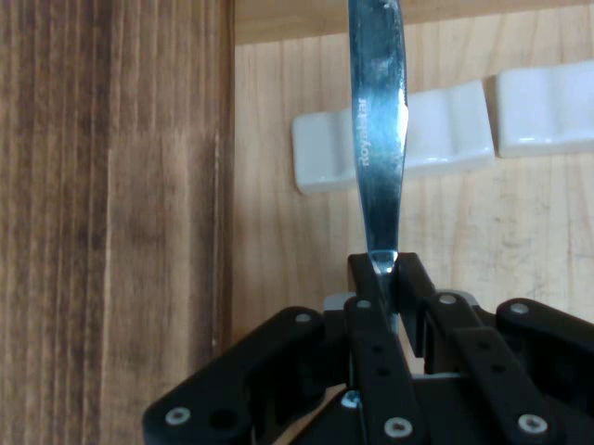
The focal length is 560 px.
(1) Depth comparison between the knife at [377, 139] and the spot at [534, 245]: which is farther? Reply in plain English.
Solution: My answer is the spot at [534, 245].
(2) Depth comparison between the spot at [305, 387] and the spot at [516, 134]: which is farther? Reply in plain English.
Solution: My answer is the spot at [516, 134].
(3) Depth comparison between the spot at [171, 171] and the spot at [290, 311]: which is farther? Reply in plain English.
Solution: My answer is the spot at [171, 171].
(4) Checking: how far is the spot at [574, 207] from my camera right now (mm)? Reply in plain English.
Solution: It's 285mm away.
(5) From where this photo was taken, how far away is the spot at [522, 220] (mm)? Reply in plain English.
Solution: The depth is 290mm.
